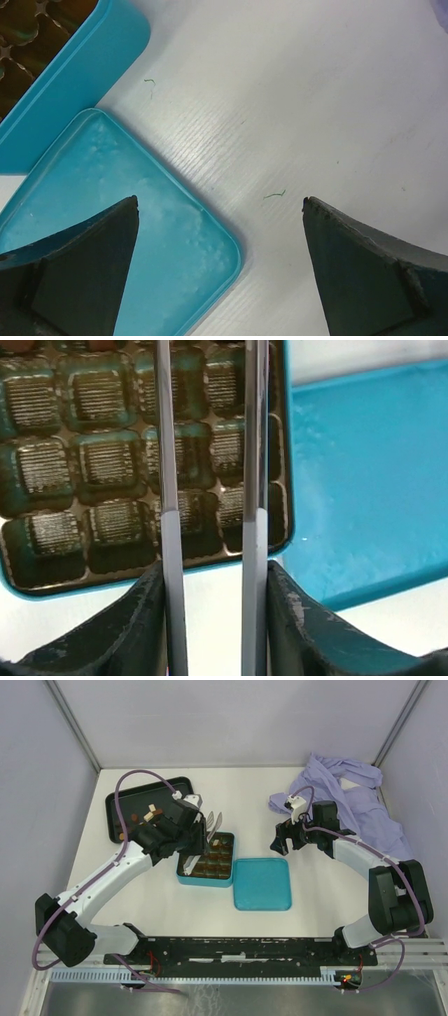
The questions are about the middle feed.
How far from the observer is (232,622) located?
349 millimetres

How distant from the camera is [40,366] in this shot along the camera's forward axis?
253 millimetres

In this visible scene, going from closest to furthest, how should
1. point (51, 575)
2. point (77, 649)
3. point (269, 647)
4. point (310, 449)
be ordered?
point (77, 649) < point (269, 647) < point (51, 575) < point (310, 449)

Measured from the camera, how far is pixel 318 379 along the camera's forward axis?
327 mm

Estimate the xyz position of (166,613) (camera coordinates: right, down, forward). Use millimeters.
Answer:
(-16, 29, 119)

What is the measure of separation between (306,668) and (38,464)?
239 millimetres

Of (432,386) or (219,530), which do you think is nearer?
(219,530)

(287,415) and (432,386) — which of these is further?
(432,386)

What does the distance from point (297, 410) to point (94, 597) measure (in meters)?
0.20

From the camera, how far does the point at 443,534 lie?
384mm

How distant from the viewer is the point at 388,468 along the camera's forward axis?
0.36m

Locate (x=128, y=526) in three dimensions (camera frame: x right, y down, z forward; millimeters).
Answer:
(-61, 11, 276)

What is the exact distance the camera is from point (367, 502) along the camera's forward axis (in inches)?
14.07

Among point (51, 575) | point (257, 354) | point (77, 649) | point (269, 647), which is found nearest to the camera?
point (77, 649)

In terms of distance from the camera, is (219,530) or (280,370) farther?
(219,530)

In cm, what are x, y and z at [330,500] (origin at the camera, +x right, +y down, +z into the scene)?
(8.4, -0.6, 34.7)

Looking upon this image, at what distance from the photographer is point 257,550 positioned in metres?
0.12

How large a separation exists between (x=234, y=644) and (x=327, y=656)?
0.973 ft

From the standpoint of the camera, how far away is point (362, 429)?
343mm

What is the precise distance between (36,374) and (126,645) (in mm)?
223

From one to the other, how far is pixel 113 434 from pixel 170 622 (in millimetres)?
174

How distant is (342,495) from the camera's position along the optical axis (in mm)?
350

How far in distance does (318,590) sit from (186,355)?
0.707 feet
